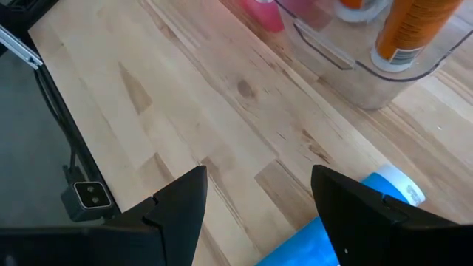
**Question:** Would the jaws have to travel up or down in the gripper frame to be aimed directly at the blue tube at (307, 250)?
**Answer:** Down.

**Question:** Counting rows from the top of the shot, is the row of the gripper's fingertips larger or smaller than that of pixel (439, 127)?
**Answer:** Larger.

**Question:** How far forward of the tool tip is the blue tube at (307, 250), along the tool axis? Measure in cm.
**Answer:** 7.9 cm.

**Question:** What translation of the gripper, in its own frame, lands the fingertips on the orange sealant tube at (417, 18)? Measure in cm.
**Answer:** Right: 13.1 cm, then up: 7.6 cm, then forward: 11.4 cm.

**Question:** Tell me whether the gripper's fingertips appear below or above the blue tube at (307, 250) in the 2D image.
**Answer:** Above.

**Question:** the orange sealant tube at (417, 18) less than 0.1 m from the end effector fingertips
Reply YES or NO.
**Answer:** NO.

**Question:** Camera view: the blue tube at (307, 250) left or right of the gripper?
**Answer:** Right.

